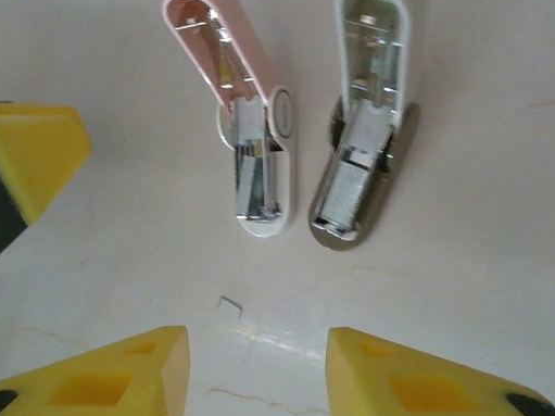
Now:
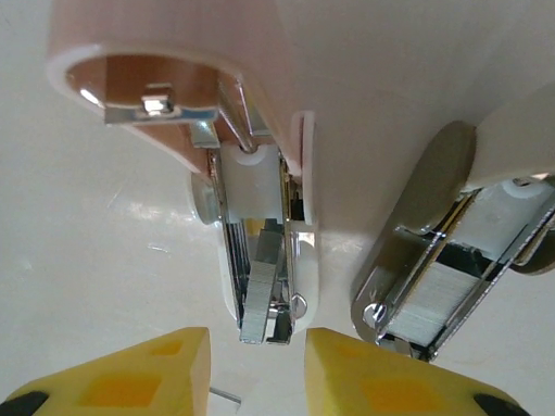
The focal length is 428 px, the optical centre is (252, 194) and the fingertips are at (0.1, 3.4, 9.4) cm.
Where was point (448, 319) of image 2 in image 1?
[357, 205]
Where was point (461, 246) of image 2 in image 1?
[355, 150]
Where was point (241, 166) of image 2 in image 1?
[245, 106]
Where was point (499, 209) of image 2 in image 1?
[369, 122]
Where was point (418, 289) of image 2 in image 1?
[336, 182]
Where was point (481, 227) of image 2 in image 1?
[364, 135]
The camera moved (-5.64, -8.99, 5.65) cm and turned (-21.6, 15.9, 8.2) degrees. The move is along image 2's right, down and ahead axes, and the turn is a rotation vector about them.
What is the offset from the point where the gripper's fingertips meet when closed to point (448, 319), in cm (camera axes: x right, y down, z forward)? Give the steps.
Match in image 1: (357, 205)
Lens distortion: small
With the camera's turn undone = (357, 205) rotated by (21.6, -15.9, -8.2) degrees = (227, 31)
Parallax in y = 31 - 319 = -288 px
Pixels from centre = 31 - 194 = -163 px
Depth = (focal length × move down - pixels from centre × move ahead) / parallax = (428 × (-8.99) - (-163) × 5.65) / (-288) = (-3847.72 - (-920.95)) / (-288) = -2926.77 / (-288) = 10.2 cm
Right of the camera = (x - centre x) × depth / focal length = (448 - 252) × 10.2 / 428 = 4.7 cm
Down from the camera = (y - centre y) × depth / focal length = (319 - 194) × 10.2 / 428 = 3.0 cm
Offset = (right, down, depth) - fingertips = (4.7, 3.0, 10.2) - (0.1, 3.4, 9.4) = (4.6, -0.4, 0.8) cm
Is that point where the fingertips would close? maybe
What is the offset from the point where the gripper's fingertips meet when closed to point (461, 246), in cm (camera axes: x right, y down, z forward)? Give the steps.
Match in image 1: (355, 150)
Lens distortion: small
With the camera's turn undone = (355, 150) rotated by (21.6, -15.9, -8.2) degrees = (218, -33)
Parallax in y = -33 - 246 = -279 px
Pixels from centre = -33 - 194 = -227 px
Depth = (focal length × move down - pixels from centre × move ahead) / parallax = (428 × (-8.99) - (-227) × 5.65) / (-279) = (-3847.72 - (-1282.55)) / (-279) = -2565.17 / (-279) = 9.2 cm
Right of the camera = (x - centre x) × depth / focal length = (461 - 252) × 9.2 / 428 = 4.5 cm
Down from the camera = (y - centre y) × depth / focal length = (246 - 194) × 9.2 / 428 = 1.1 cm
Offset = (right, down, depth) - fingertips = (4.5, 1.1, 9.2) - (0.1, 3.4, 9.4) = (4.4, -2.3, -0.2) cm
Is that point where the fingertips would close? no
